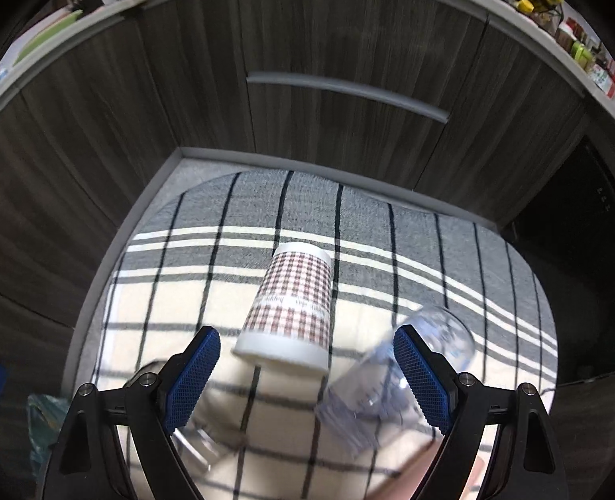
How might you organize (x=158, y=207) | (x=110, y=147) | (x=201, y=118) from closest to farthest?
(x=110, y=147), (x=201, y=118), (x=158, y=207)

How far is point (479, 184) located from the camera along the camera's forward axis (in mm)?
676

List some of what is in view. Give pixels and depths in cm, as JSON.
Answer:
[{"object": "cabinets", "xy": [143, 107], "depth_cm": 62.7}, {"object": "plaid cloth", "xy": [183, 290], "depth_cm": 22.5}]

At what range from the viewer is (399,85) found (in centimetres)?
51.4

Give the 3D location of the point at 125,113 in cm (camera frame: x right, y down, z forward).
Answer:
(-60.7, -47.3, 56.2)

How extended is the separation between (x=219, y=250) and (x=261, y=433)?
185mm

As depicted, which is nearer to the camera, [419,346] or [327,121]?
[419,346]

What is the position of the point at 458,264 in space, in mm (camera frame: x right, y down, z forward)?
(179, 15, 251)

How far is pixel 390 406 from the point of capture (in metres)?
0.127

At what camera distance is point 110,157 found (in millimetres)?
576

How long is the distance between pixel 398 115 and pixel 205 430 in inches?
30.67

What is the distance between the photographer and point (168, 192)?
2.960 ft

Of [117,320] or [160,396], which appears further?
[117,320]

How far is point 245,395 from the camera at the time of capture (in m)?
0.183

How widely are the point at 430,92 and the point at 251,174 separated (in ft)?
1.804

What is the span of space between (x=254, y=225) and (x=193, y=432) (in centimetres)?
22.3

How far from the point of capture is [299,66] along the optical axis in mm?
542

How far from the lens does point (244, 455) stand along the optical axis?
0.154 m
